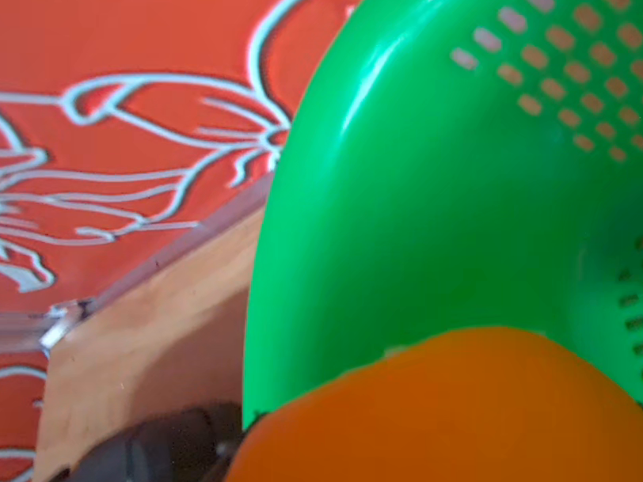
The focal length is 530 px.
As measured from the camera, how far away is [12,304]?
66.4cm

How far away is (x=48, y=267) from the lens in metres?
0.561

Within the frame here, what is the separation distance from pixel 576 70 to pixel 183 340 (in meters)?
0.362

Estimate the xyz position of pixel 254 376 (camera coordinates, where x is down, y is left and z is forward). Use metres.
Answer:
(0.027, 0.013, 0.136)

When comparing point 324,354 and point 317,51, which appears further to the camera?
point 317,51

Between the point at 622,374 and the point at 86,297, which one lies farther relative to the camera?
the point at 86,297

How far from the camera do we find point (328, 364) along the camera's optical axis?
5.21 inches

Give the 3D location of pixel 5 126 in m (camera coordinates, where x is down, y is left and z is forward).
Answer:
(-0.062, 0.162, 0.331)

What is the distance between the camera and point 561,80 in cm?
11.4

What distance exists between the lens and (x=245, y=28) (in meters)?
0.251

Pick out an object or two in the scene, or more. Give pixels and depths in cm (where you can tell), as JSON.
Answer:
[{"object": "green basket", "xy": [457, 166], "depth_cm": 13.0}, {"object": "orange", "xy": [457, 479]}]

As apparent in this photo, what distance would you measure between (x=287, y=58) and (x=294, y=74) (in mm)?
14

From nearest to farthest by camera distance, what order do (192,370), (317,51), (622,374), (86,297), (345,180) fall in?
1. (345,180)
2. (622,374)
3. (317,51)
4. (192,370)
5. (86,297)

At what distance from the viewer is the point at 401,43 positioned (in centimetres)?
10.5

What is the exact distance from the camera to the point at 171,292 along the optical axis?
1.505 feet

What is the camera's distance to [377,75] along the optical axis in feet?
0.365

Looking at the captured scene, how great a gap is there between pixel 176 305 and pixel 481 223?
0.340 metres

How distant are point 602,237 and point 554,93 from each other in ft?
0.180
